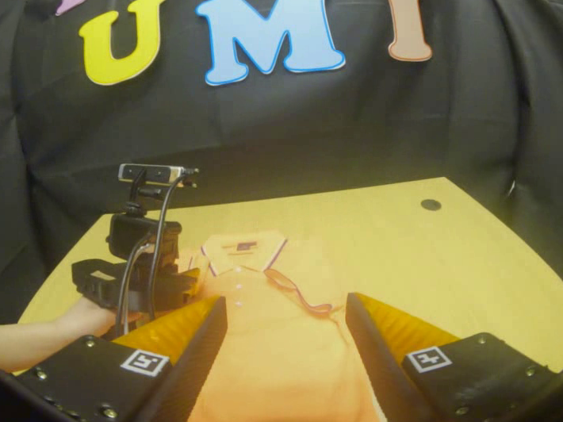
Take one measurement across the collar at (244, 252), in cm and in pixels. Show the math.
Physical size ~ 15.8 cm
Edges: (204, 256), (282, 250)
Size in pixels = sqrt((282 - 204)**2 + (256 - 250)**2) = 78 px
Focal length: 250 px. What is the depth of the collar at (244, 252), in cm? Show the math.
Distance from the camera = focal length * physical size / size in pixels = 250 * 15.8 / 78 = 50.6 cm
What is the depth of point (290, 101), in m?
0.584
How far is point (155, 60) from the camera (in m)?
0.524
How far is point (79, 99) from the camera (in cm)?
54.0
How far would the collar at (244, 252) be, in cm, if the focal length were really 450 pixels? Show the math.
Distance from the camera = focal length * physical size / size in pixels = 450 * 15.8 / 78 = 91.2 cm
